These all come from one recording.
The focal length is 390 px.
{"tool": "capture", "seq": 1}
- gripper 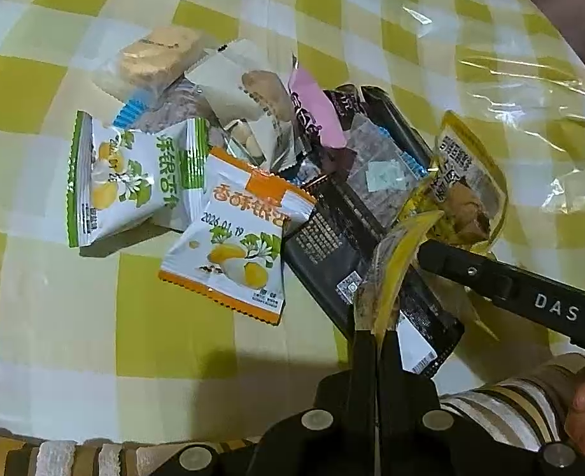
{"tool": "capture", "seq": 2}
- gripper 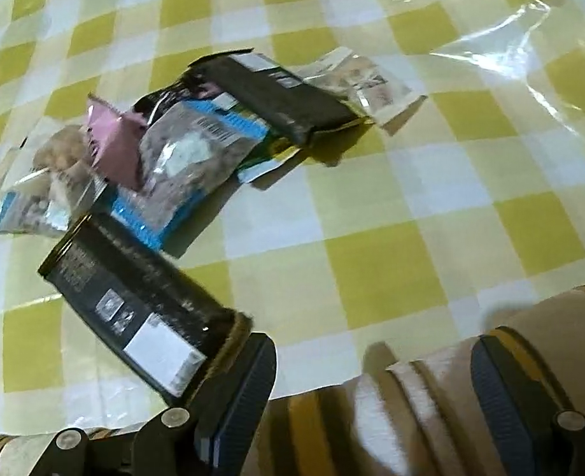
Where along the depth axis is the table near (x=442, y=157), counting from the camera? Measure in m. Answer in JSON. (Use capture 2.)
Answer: {"value_m": 0.252}
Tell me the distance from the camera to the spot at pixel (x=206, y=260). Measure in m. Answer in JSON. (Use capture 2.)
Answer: {"value_m": 0.223}
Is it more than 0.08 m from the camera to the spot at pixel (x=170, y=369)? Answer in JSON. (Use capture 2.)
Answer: {"value": true}
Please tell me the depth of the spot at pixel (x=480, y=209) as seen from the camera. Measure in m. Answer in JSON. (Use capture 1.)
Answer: {"value_m": 0.188}
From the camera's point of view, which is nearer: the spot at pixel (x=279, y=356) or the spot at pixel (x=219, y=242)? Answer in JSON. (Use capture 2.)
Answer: {"value": "spot at pixel (x=279, y=356)"}
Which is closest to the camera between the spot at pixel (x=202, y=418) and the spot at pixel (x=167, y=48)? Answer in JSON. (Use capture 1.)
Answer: {"value": "spot at pixel (x=202, y=418)"}
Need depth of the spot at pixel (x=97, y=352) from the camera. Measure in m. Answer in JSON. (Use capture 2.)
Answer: {"value_m": 0.198}
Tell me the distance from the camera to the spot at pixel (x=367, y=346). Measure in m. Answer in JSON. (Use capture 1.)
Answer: {"value_m": 0.111}
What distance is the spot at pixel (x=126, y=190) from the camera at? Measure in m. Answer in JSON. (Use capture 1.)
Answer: {"value_m": 0.162}
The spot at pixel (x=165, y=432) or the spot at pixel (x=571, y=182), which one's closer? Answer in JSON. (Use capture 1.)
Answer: {"value": "spot at pixel (x=165, y=432)"}
